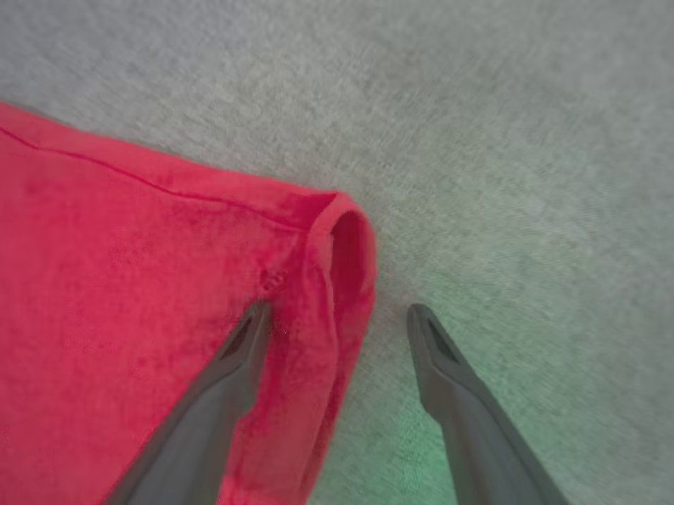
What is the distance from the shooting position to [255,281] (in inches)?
4.02

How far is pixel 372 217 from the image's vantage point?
104 millimetres

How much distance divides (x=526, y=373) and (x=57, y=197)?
0.495 ft

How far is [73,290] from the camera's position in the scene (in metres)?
0.105

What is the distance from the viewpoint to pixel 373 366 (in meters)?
0.099

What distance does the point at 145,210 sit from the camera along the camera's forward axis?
0.345 feet

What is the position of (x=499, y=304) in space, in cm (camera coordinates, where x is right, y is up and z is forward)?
(4.8, -1.5, 10.1)

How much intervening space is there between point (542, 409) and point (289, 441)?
0.074 m

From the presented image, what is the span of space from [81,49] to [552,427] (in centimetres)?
18.4

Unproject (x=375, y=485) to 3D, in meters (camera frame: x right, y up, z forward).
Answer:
(0.012, -0.069, 0.097)

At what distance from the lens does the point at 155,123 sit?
0.360ft

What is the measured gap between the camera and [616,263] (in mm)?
104

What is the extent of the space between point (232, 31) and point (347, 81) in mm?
39

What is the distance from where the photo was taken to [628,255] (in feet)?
0.342

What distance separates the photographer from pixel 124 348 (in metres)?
0.102

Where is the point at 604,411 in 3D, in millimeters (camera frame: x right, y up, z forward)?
(78, -46, 97)

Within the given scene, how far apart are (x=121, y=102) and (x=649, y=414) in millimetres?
187

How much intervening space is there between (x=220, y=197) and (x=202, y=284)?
2.6cm
